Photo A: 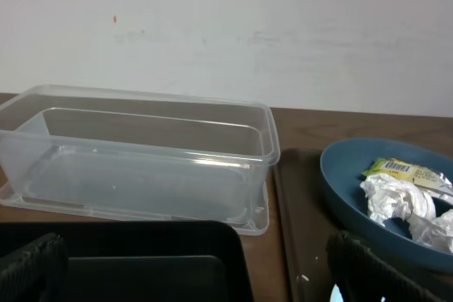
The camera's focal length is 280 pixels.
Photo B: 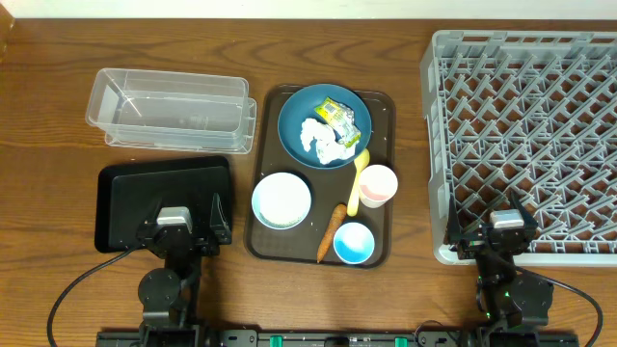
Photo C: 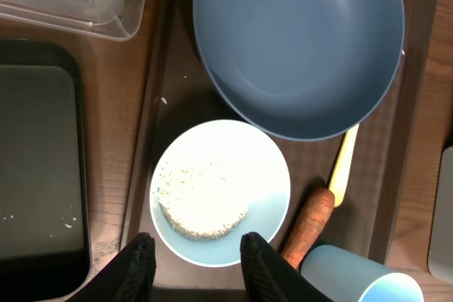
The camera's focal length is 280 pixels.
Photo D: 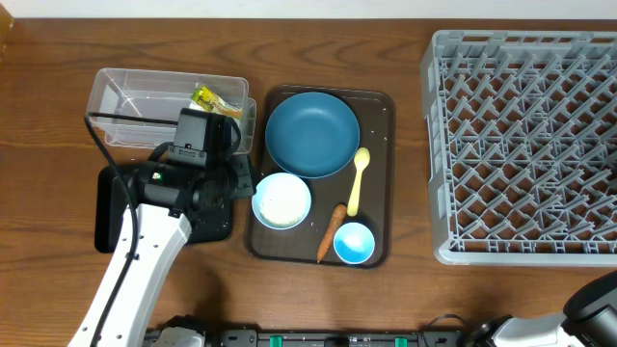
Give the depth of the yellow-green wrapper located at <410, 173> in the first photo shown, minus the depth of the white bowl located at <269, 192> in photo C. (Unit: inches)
3.2 in.
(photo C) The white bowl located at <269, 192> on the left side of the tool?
No.
